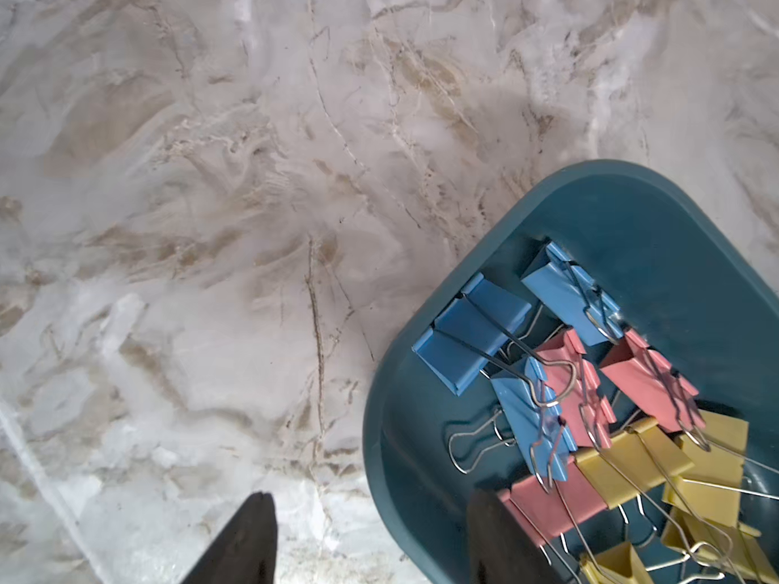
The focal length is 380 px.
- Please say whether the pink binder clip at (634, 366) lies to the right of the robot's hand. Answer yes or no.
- yes
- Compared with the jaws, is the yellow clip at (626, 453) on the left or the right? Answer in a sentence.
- Relative to my fingers, the yellow clip at (626, 453) is on my right.
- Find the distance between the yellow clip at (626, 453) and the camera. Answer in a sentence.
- The yellow clip at (626, 453) has a depth from the camera of 19.4 centimeters.
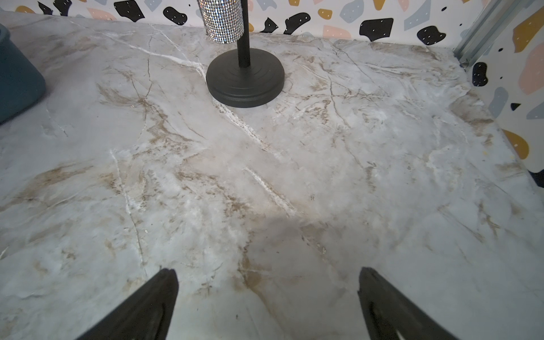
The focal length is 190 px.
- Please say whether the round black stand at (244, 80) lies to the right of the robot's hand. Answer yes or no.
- no
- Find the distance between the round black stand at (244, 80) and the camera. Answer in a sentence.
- The round black stand at (244, 80) has a depth from the camera of 25.2 centimeters.
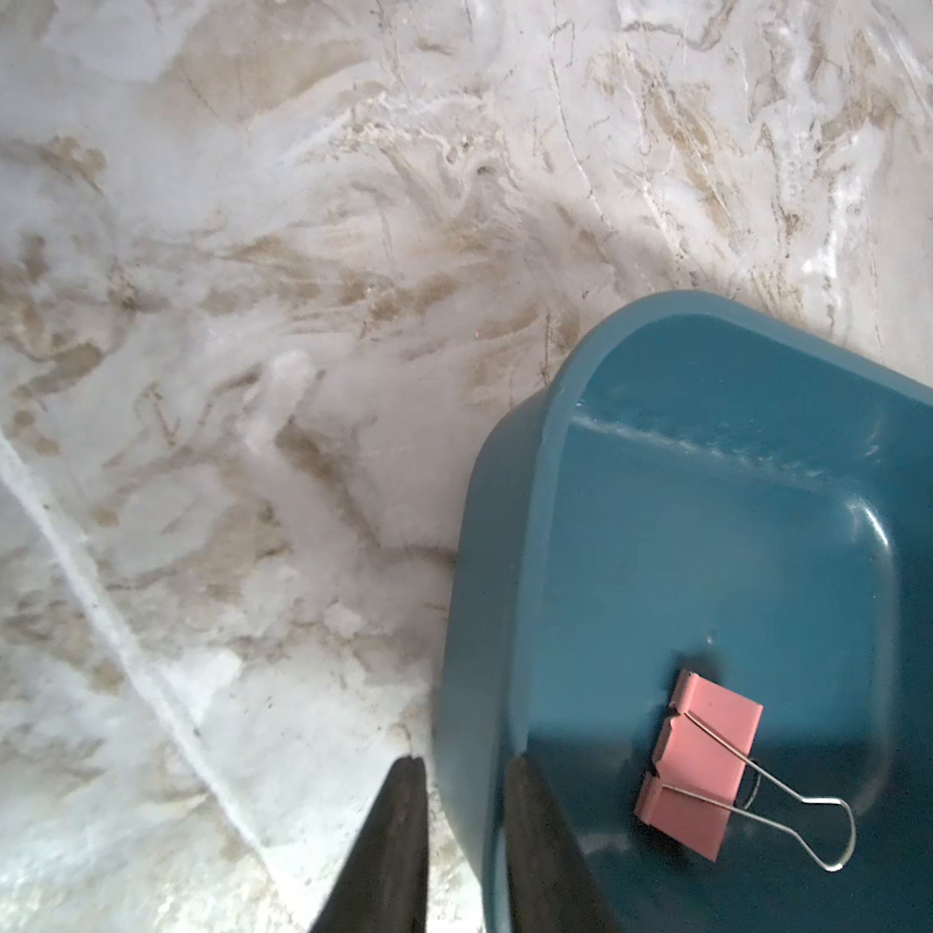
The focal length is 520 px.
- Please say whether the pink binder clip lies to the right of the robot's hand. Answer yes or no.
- yes
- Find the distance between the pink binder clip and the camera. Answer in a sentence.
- The pink binder clip has a depth from the camera of 17.6 centimeters.
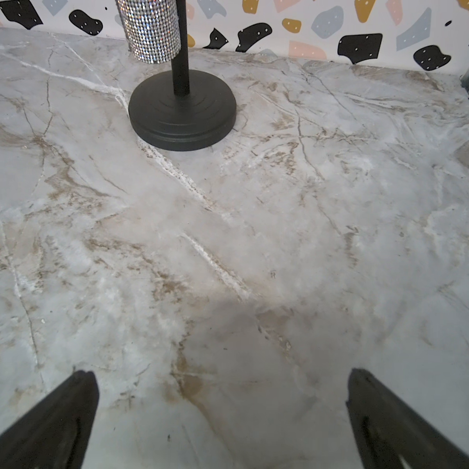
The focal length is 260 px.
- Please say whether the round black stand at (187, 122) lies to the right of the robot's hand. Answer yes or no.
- no
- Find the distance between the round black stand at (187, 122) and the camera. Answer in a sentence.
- The round black stand at (187, 122) has a depth from the camera of 25.0 centimeters.
